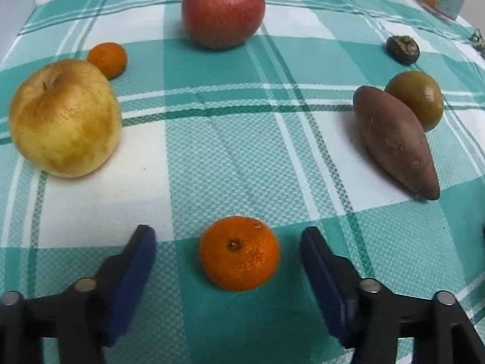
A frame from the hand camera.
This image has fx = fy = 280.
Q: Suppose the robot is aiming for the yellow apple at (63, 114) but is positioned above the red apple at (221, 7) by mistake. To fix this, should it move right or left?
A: left
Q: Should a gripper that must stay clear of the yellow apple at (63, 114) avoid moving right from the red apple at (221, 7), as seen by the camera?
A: no
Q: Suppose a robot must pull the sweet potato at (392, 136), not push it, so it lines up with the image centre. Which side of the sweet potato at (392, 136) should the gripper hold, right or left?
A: left
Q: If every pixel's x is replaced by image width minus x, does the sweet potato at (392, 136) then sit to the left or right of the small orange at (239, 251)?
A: left
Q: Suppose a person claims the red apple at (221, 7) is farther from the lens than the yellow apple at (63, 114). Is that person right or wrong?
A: right
